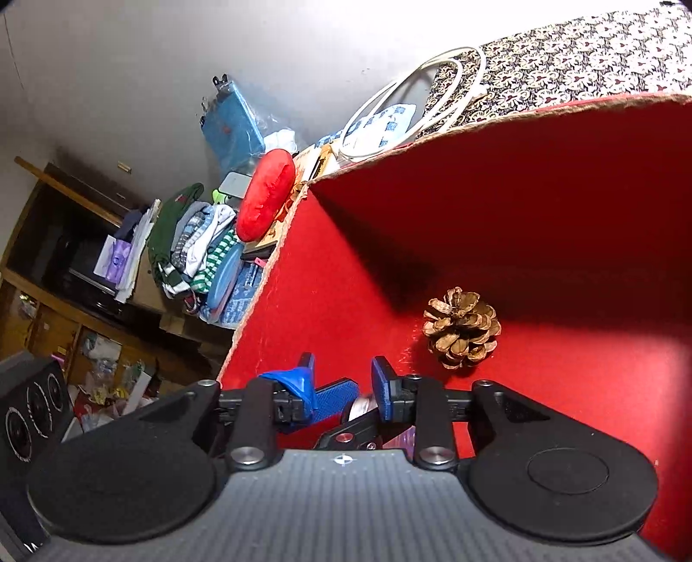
In the real scene, the red box near (541,182) and pixel (407,71) are separated by 49.8 centimetres, point to point.
In camera coordinates, the pine cone near (460,333) has a depth of 19.5 centimetres.
Of pixel (117,312) and pixel (407,71), the one in front from the camera's view is pixel (407,71).
Looking at the red box near (541,182) and pixel (132,148), the camera sits closer to the red box near (541,182).
